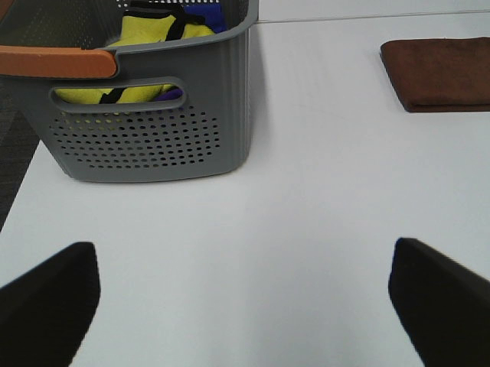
Along the camera's viewing axis, the orange handle at pixel (57, 62) is 0.294 m out.
The orange handle at pixel (57, 62) is positioned to the gripper's left.
Pointing the TCP at the orange handle at pixel (57, 62) means moving it in the image up.
